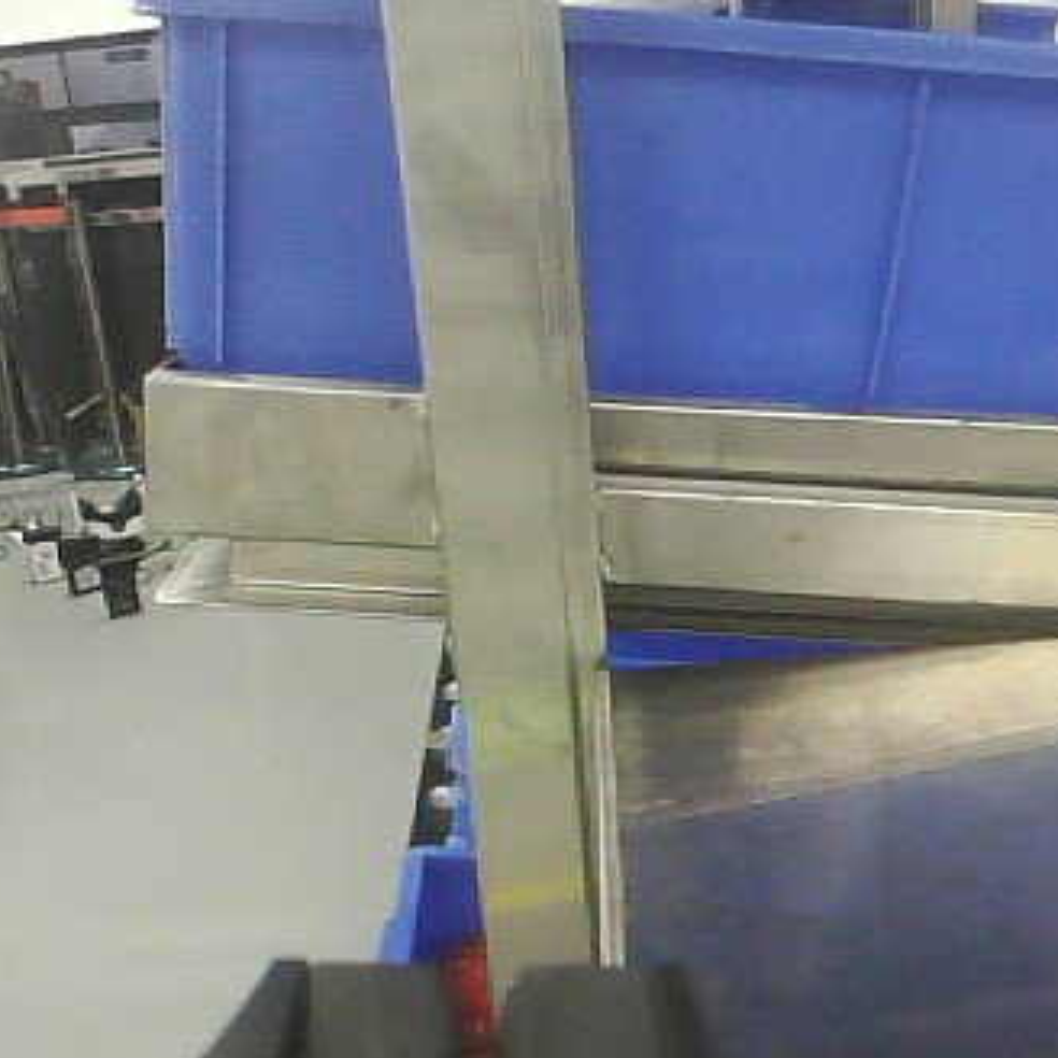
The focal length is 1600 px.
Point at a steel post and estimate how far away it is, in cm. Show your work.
Pixel: (511, 488)
Edge pixels: (440, 501), (594, 485)
Size in the image = √((594 − 440)² + (501 − 485)²) = 155 px
Actual size ≈ 6.0 cm
Distance from the camera = focal length × actual size / size in the image = 1600 × 6.0 / 155 = 61.9 cm
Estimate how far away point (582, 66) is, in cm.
63.6
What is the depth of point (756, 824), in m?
0.505
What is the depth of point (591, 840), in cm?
65.6
